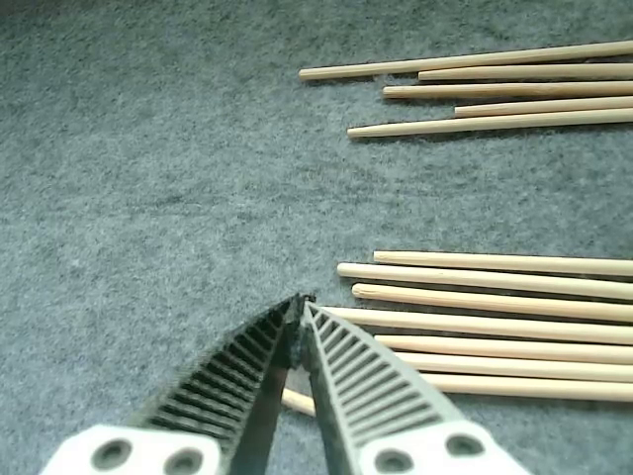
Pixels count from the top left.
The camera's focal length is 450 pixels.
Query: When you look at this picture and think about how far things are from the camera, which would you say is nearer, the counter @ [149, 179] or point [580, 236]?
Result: point [580, 236]
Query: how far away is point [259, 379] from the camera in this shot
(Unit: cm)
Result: 9.7
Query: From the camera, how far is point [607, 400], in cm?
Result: 14.4
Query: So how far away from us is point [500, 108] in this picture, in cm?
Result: 20.1
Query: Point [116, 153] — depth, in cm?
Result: 25.7
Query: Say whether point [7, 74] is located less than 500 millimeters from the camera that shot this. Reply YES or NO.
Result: YES
